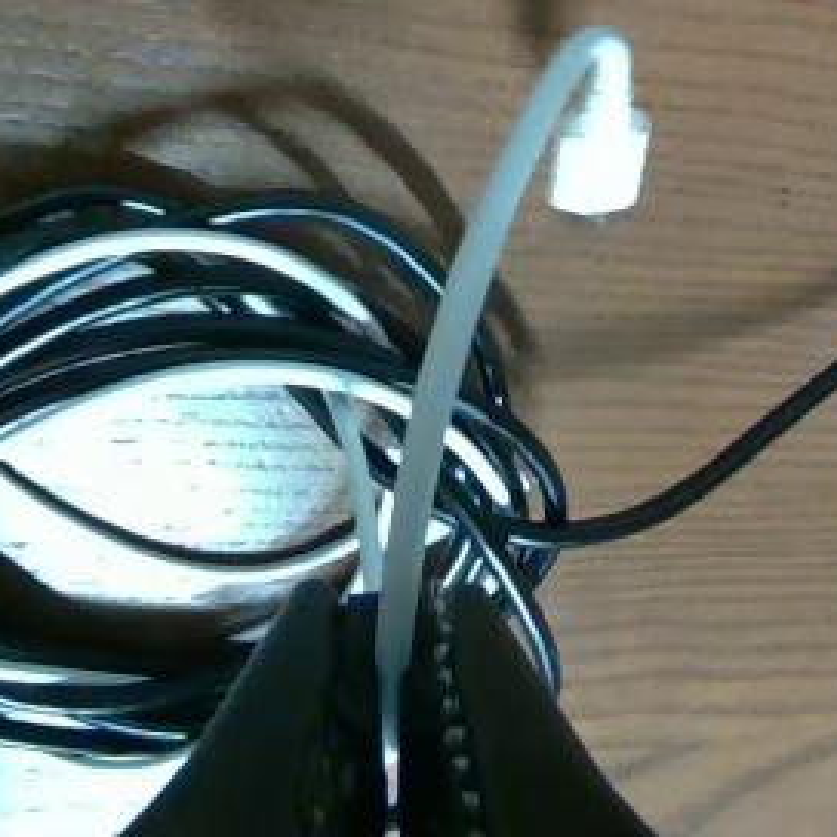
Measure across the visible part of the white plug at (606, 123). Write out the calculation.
Real span: about 3.1 cm
Endpoints: (588, 217), (622, 45)
Span in pixels = sqrt((622 - 588)^2 + (217 - 45)^2) = 175 px
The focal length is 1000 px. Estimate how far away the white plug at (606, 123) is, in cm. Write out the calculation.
Depth = focal length * real span / span in pixels = 1000 * 3.1 / 175 = 17.7 cm
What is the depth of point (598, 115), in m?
0.17
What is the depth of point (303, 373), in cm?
15.5
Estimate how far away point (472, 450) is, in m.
0.17
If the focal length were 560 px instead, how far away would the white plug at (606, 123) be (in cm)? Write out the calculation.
Depth = focal length * real span / span in pixels = 560 * 3.1 / 175 = 9.9 cm
